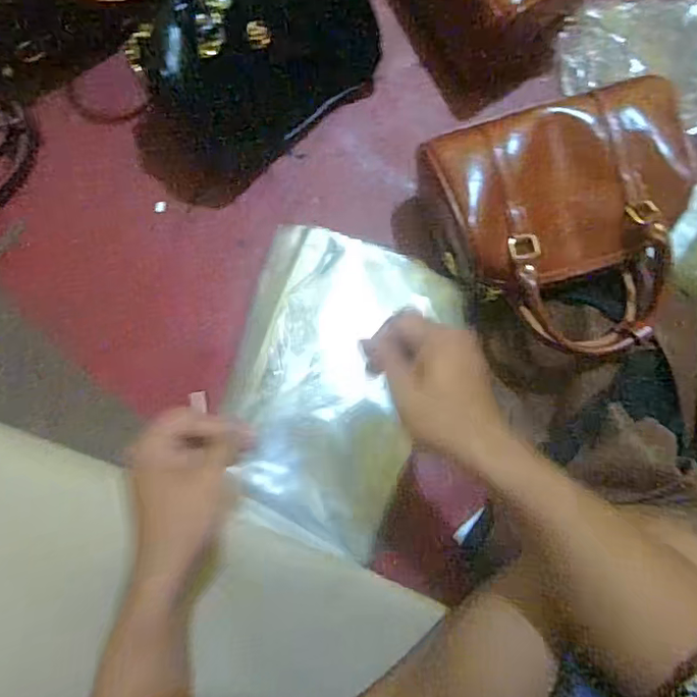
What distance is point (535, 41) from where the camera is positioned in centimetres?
63.1

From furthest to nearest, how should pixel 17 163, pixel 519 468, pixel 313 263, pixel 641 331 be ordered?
pixel 17 163
pixel 313 263
pixel 641 331
pixel 519 468

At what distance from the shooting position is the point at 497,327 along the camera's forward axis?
57.2 cm

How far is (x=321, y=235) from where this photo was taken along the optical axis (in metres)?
0.581

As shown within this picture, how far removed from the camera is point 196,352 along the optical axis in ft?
2.138

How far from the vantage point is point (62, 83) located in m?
0.610

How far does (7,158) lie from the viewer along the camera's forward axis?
62.4cm

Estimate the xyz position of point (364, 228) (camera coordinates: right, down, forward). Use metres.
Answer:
(0.018, -0.138, 0.666)

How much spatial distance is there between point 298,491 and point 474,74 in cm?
49.5

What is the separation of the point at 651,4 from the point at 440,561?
66.2 cm

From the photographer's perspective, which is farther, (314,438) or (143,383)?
(143,383)

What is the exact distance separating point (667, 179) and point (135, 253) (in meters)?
0.536

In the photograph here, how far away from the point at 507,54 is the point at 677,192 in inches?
10.16

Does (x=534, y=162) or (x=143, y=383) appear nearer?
(x=534, y=162)

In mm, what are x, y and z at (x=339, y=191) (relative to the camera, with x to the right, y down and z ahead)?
(-10, -178, 649)

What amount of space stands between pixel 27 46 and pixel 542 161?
1.754 ft

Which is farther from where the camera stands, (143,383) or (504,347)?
(143,383)

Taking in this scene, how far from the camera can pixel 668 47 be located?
0.637m

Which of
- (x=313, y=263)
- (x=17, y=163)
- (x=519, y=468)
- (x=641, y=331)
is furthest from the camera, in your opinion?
(x=17, y=163)

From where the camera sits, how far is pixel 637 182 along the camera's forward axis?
0.499 m

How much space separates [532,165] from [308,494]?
374 millimetres

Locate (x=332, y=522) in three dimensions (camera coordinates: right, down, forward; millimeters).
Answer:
(-16, 175, 580)

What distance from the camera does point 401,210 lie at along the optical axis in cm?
60.5
